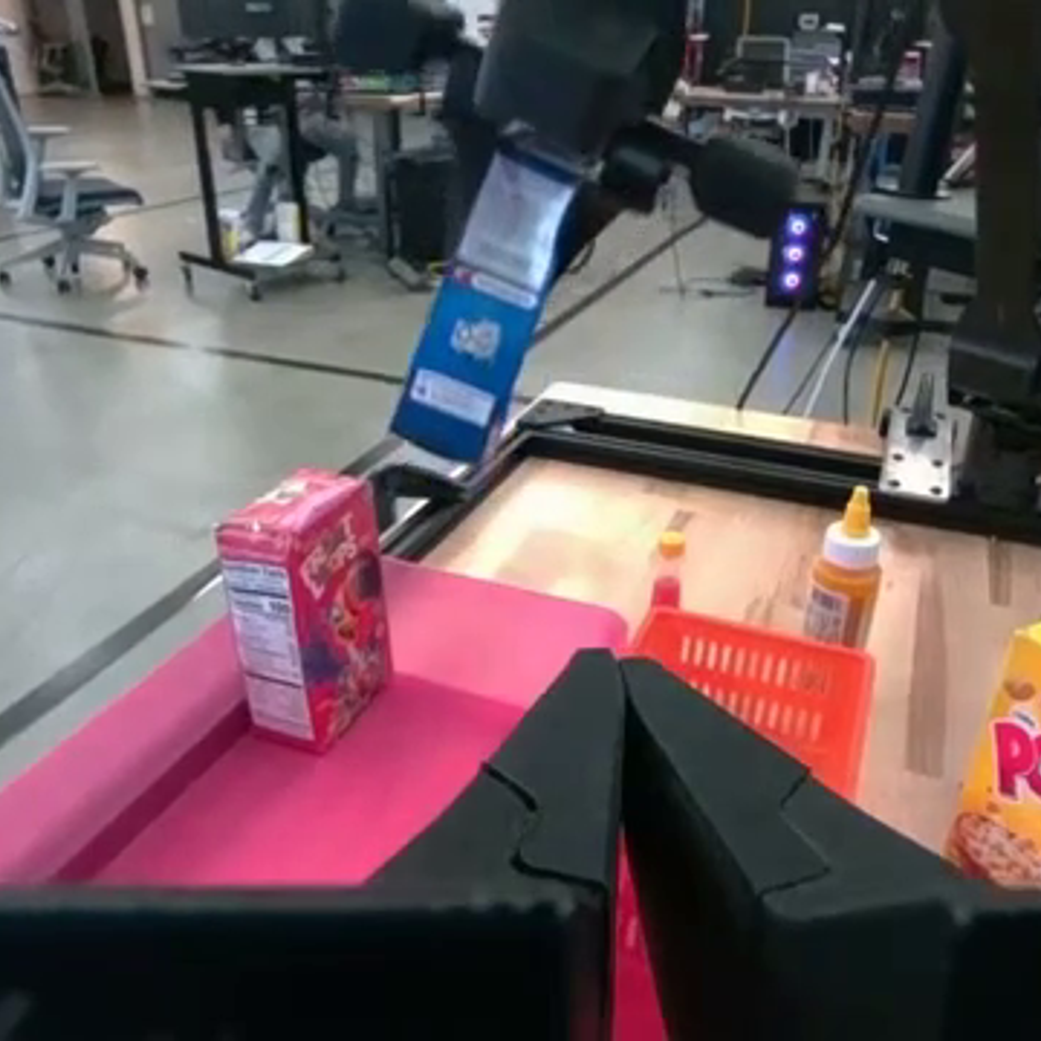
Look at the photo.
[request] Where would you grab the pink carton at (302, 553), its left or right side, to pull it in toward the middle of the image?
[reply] right
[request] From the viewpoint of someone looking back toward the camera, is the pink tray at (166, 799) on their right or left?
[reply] right
